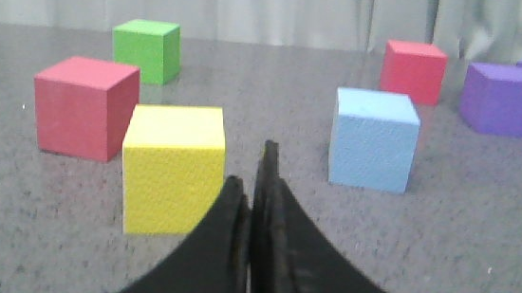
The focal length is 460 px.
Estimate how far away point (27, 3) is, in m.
0.771
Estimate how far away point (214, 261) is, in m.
0.079
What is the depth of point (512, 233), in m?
0.324
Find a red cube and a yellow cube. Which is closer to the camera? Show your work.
Red cube: at (86, 97), depth ≈ 35.2 cm
Yellow cube: at (174, 147), depth ≈ 27.2 cm
Compare the depths: 27.2 < 35.2
Closer: yellow cube
